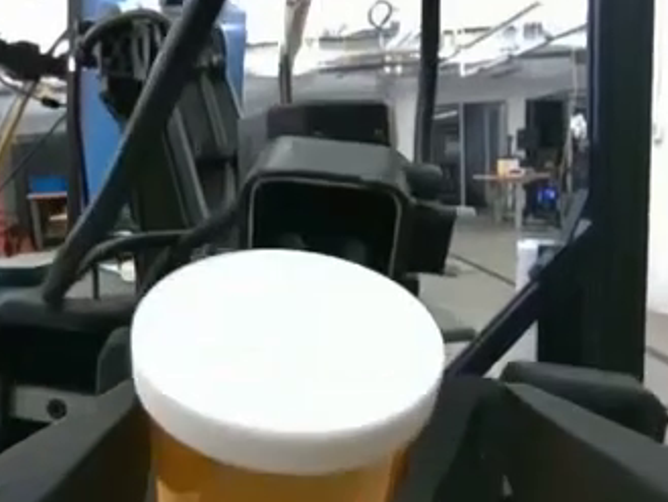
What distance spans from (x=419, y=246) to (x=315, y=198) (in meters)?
0.03

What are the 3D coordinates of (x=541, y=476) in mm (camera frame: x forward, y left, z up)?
(93, -29, -32)

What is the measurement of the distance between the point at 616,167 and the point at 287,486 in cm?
48.8

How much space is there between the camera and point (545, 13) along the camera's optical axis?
15.335 feet

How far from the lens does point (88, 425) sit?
0.270ft

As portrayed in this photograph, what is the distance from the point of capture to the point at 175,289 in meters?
0.10

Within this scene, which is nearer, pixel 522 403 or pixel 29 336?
pixel 522 403

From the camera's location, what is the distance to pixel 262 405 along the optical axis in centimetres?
8.0

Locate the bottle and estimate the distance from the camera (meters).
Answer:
[285, 472], 0.079 meters

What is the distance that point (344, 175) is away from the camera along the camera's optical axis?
181mm

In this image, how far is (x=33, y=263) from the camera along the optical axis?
95.7 cm

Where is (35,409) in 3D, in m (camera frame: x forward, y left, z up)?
(0.182, 0.087, -0.046)

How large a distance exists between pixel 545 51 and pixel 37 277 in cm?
446.5

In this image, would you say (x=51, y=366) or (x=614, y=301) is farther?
(x=614, y=301)

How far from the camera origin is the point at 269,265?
0.341ft

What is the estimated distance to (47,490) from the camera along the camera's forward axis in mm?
64

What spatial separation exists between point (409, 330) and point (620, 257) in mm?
473

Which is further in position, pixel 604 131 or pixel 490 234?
pixel 490 234
